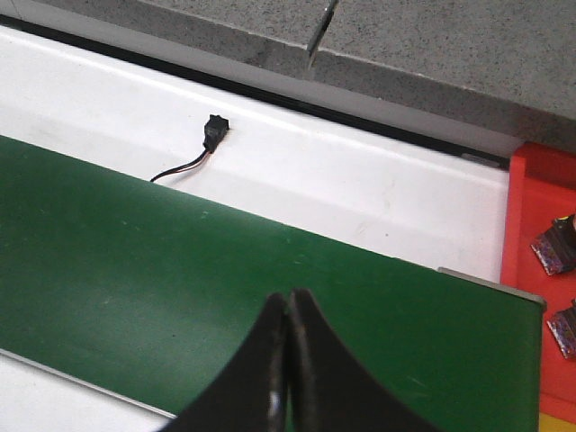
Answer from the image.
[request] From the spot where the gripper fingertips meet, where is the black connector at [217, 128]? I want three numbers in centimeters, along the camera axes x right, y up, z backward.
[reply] -7.6, 11.2, -33.6
